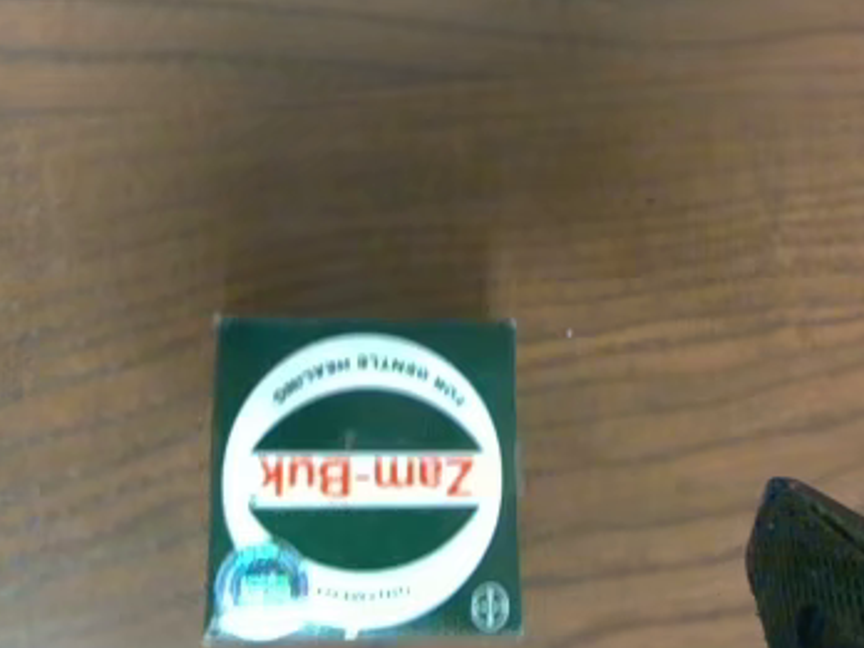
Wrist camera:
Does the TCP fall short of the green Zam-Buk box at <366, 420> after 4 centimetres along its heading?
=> Yes
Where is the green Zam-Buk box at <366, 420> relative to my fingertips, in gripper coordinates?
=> Right by 0.3 centimetres, down by 2.7 centimetres, forward by 5.9 centimetres
